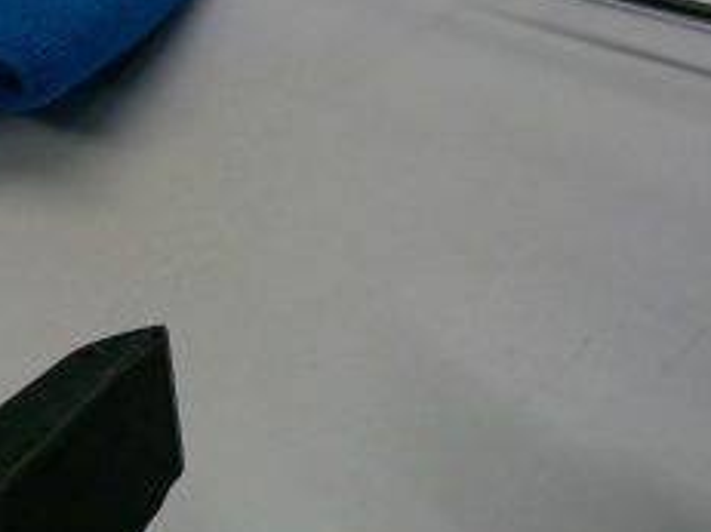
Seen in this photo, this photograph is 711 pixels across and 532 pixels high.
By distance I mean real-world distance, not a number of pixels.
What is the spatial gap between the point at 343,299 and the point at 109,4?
0.166 m

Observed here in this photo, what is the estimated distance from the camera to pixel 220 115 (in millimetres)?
257

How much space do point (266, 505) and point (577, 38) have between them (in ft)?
0.590

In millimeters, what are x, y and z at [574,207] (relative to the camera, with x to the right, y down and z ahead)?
(60, -16, 179)

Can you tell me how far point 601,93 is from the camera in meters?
0.205

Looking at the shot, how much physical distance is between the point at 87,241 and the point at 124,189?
24mm

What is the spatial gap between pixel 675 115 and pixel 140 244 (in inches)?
6.67

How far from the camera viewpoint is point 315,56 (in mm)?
265

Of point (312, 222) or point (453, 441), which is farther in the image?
point (312, 222)

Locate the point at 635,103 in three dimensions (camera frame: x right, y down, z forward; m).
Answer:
(0.085, -0.050, 0.198)

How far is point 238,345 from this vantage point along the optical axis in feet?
0.598

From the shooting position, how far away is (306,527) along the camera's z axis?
0.471 ft

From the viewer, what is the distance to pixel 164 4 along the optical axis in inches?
11.75

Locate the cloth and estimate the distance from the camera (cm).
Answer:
[38,13], 25.5 cm

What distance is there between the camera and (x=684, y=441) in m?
0.130

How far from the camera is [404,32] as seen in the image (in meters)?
0.259

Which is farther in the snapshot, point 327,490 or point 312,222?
point 312,222

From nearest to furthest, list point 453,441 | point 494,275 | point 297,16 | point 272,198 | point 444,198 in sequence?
point 453,441 < point 494,275 < point 444,198 < point 272,198 < point 297,16
